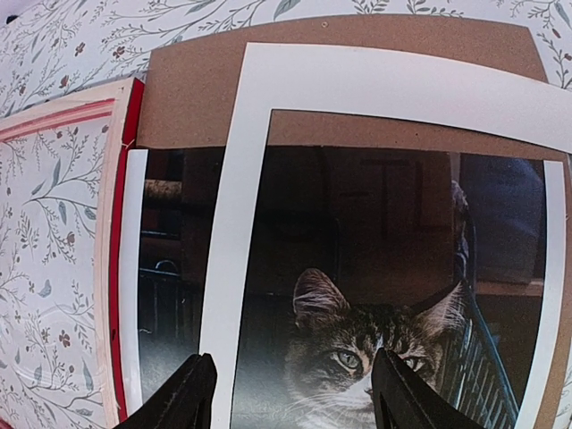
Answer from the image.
hey which is further back, point [184, 37] or point [428, 302] Answer: Point [184, 37]
What's the range from the camera to point [315, 58]? No need to be exact. Answer: 181 millimeters
the camera and point [469, 137] more than 200 millimeters apart? Answer: No
Tell me how far it is between point [469, 137] and point [452, 177]. No need to be exact. Answer: 29 millimeters
What's the depth of point [379, 138] in this frame? No need to be exact. Answer: 169 millimeters
does the camera sit more than 72 millimeters from point [296, 254] Answer: Yes
